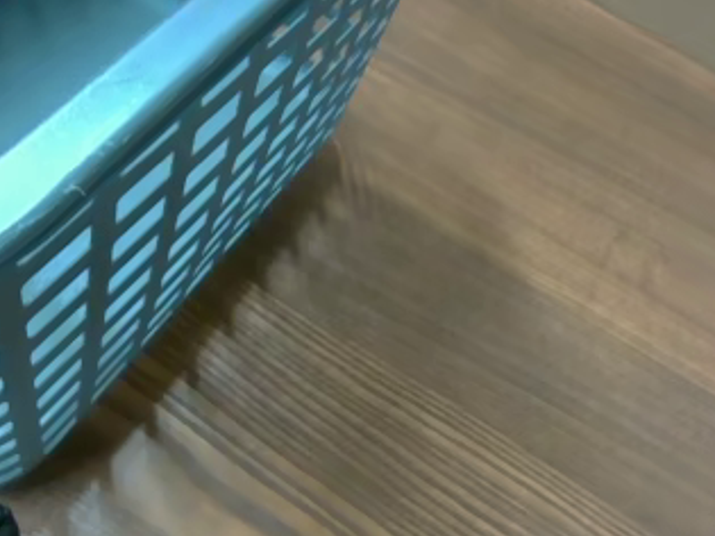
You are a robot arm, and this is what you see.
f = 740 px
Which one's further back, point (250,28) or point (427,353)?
point (427,353)

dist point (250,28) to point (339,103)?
approximately 251 mm

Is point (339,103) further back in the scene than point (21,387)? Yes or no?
yes

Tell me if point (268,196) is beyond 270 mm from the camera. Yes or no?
yes

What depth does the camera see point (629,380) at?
approximately 497 mm

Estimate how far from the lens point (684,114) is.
approximately 682 mm

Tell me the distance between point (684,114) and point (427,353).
approximately 393 mm

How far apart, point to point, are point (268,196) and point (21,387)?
approximately 222 mm

